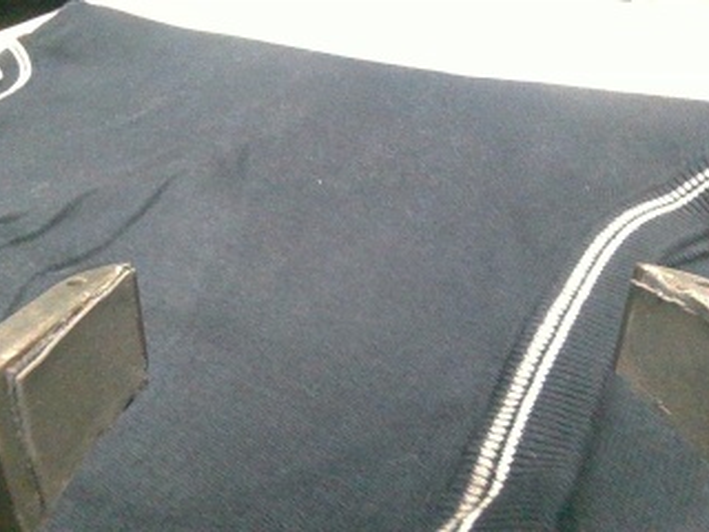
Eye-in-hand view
What is the distance between the camera and the spot at pixel (543, 256), in millimeters? A rough figure will do. Answer: 185
What is the distance between the camera and the spot at pixel (322, 220), in millimeters? A rough figure will do. Answer: 205
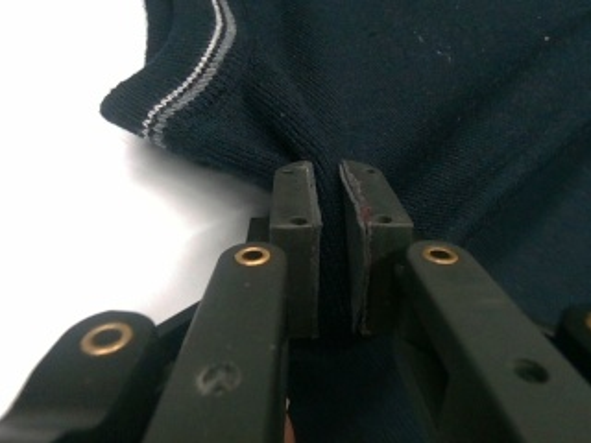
What is the distance between the camera and the spot at pixel (135, 290), in millimeters? A rough figure will do. Answer: 127
What is the distance between the camera and the spot at pixel (187, 96), in millimeters? A rough figure will do. Answer: 124
